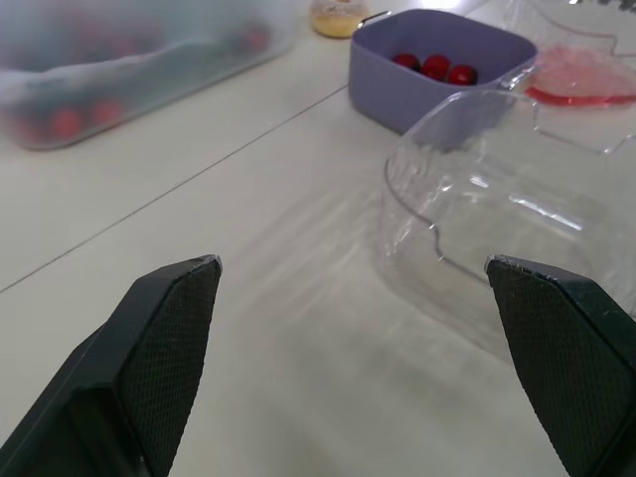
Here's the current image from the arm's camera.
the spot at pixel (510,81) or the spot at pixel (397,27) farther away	spot at pixel (397,27)
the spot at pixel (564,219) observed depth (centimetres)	28.4
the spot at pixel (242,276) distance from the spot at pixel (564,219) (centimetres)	23.4
